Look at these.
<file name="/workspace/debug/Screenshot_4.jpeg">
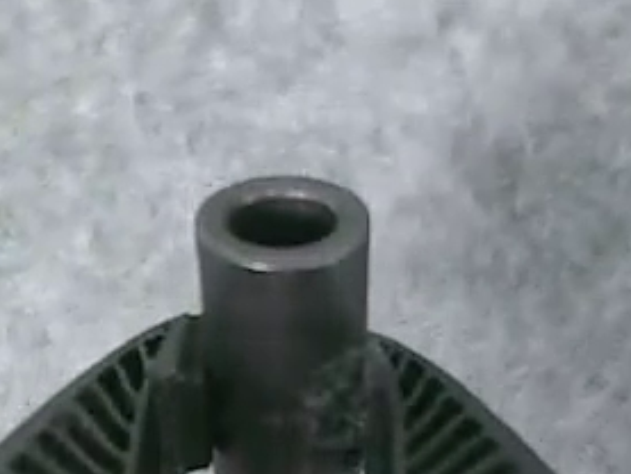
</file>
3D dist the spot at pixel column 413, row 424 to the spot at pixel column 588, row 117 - 4.8 inches.
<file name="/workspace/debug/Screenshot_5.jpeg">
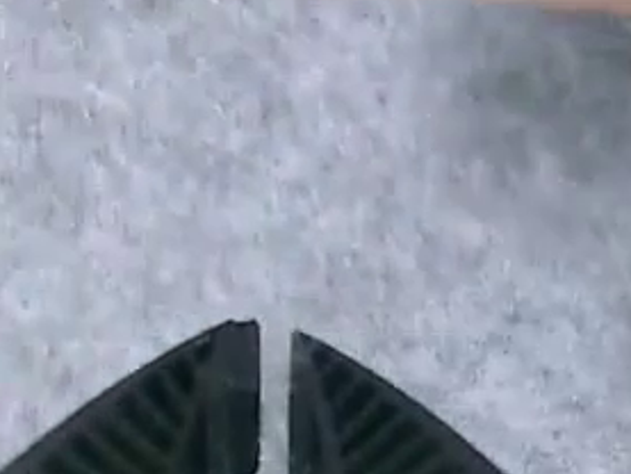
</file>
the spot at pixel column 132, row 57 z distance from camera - 7.3 inches.
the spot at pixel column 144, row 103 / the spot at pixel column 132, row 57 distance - 0.3 inches.
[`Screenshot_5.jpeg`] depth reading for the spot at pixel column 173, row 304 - 7.6 inches.
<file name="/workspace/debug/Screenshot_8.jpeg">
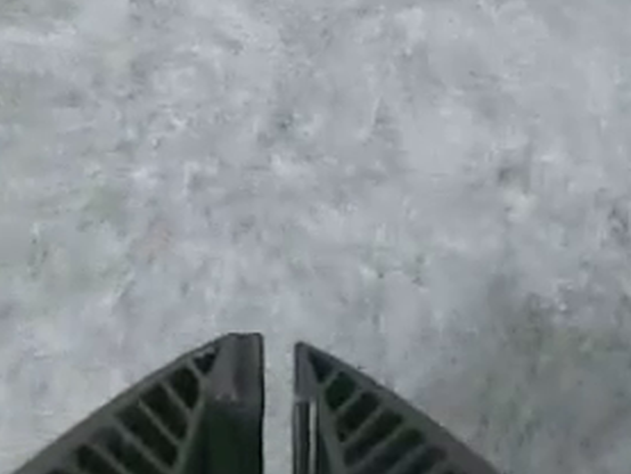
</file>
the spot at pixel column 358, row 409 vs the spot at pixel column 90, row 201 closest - The spot at pixel column 358, row 409.
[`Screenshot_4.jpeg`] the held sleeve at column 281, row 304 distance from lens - 4.4 inches.
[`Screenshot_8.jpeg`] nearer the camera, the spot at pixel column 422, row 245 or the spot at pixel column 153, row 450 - The spot at pixel column 153, row 450.
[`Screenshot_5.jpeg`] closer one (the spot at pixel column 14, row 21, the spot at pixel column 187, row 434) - The spot at pixel column 187, row 434.
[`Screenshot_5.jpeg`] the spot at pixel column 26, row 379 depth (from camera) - 7.8 inches.
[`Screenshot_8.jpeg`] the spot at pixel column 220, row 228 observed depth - 9.1 inches.
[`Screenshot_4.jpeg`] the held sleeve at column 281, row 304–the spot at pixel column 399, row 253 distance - 4.2 inches.
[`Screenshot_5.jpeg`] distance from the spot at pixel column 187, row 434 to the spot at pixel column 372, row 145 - 3.4 inches.
